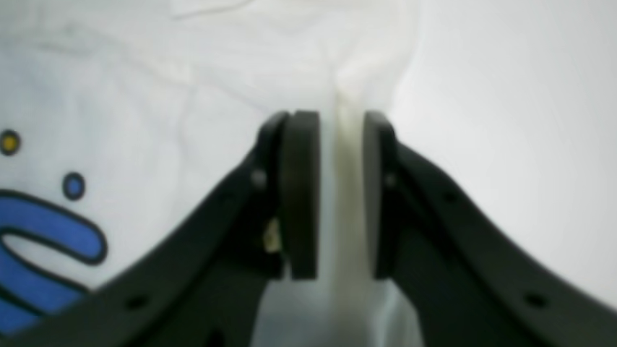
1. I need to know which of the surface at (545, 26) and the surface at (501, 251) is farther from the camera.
the surface at (545, 26)
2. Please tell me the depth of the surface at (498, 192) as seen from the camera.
15.4 centimeters
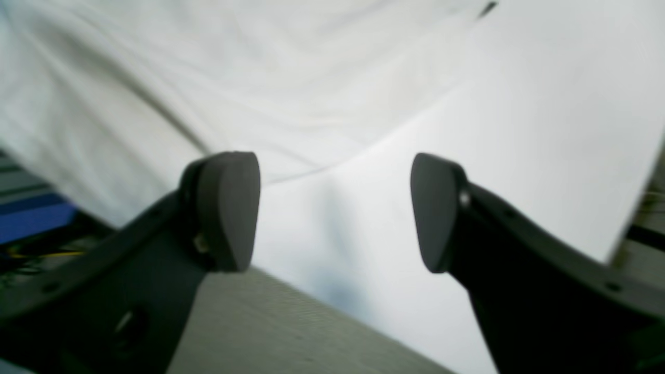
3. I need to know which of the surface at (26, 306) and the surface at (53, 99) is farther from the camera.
the surface at (53, 99)
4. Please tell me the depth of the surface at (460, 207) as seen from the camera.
7.6 centimeters
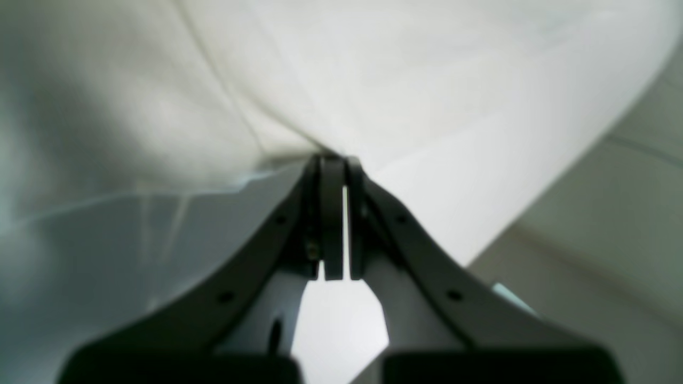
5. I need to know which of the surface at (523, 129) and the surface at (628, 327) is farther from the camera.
the surface at (628, 327)
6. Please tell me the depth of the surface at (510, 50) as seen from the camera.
18.5 centimeters
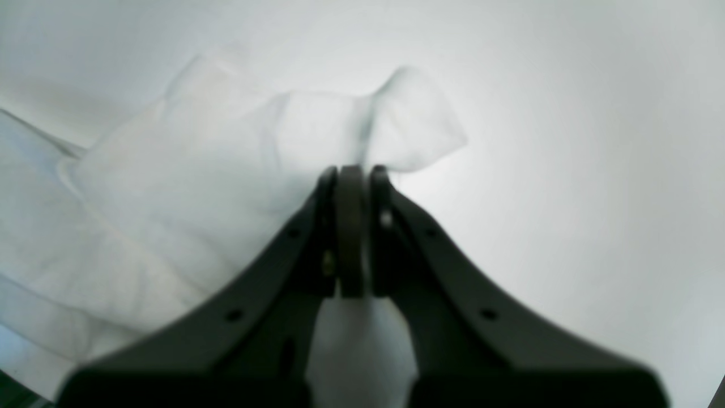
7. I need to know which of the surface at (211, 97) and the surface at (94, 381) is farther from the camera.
the surface at (211, 97)
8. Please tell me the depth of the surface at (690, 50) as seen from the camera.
16.6 centimeters
